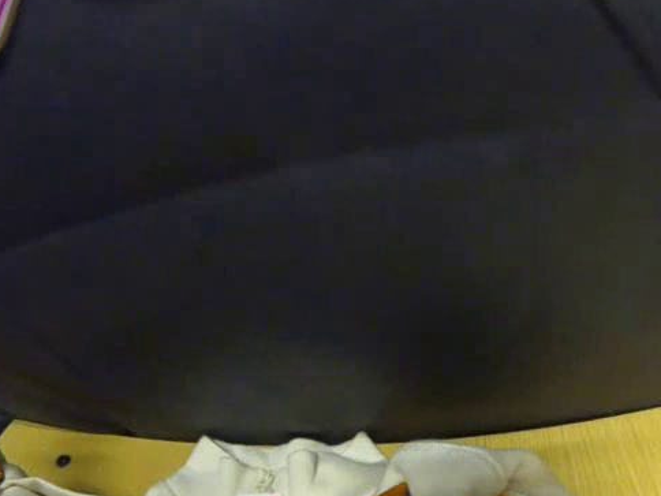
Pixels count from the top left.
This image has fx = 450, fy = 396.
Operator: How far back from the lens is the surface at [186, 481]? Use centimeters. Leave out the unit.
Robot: 30.4
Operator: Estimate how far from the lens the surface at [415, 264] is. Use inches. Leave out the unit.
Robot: 6.9
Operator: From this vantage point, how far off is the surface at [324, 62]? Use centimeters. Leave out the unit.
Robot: 12.8
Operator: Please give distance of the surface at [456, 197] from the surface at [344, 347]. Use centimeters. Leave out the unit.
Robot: 10.7
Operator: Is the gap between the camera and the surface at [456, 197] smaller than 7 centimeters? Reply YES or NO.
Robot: NO.
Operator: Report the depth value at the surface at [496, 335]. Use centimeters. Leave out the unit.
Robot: 19.6
